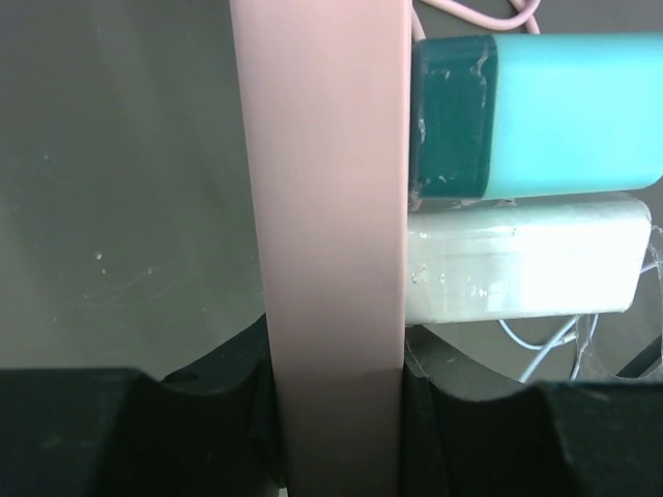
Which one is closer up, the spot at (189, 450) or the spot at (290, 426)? spot at (189, 450)
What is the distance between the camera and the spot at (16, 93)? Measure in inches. 6.4
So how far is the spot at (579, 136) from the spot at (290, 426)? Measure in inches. 3.3
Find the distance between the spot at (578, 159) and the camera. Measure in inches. 3.1
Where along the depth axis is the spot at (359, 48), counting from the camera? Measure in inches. 2.5
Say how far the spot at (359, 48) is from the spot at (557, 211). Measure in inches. 2.3
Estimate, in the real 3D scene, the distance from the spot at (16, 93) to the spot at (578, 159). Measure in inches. 8.0
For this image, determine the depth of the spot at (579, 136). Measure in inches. 3.1
